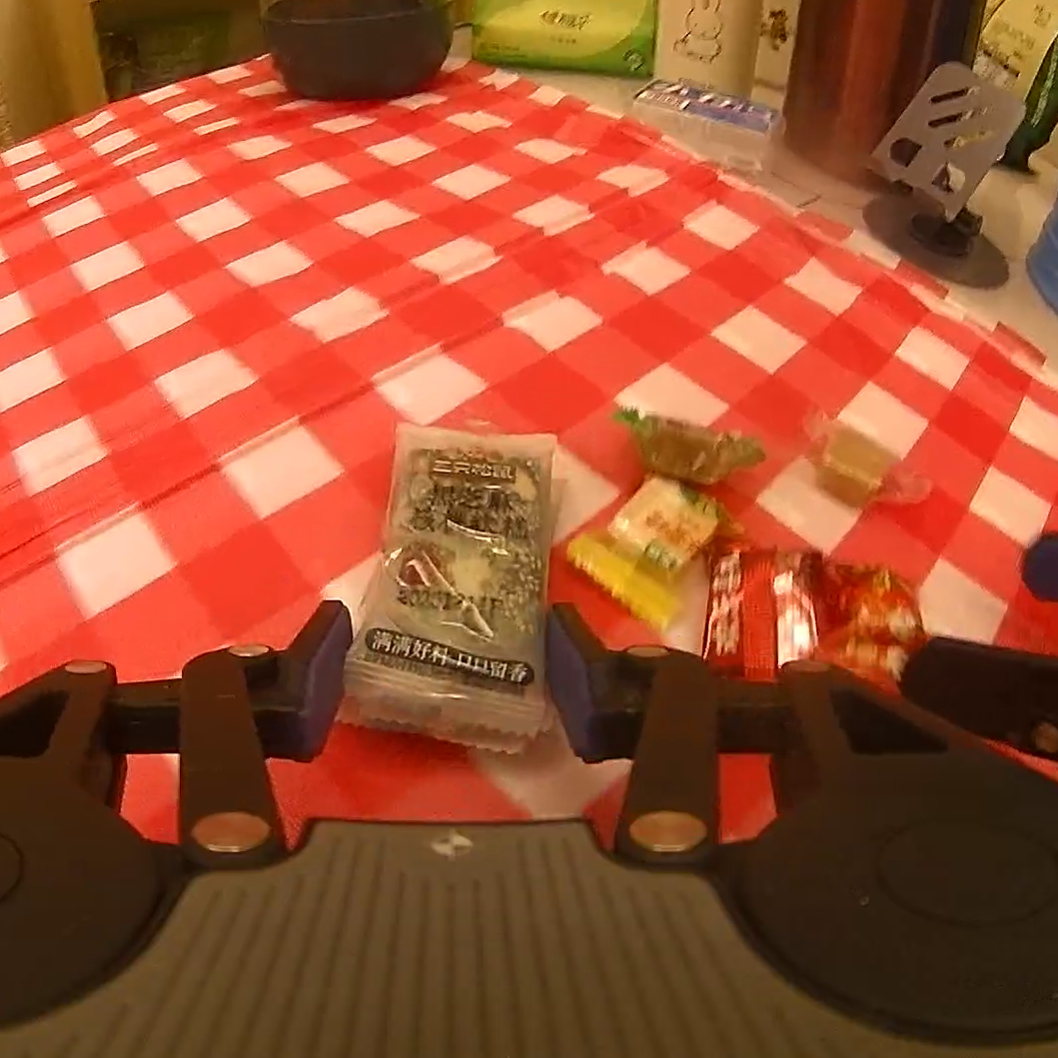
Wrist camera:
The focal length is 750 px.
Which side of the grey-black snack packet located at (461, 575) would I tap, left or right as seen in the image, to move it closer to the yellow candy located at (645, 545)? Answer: left
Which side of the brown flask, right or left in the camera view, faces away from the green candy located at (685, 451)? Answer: right
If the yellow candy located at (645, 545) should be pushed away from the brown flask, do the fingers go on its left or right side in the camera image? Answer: right
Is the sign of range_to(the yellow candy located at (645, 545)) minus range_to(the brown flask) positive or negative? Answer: negative
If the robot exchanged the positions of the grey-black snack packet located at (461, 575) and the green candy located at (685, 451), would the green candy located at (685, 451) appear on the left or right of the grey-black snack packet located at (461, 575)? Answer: left
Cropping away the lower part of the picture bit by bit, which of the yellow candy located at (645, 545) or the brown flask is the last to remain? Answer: the brown flask
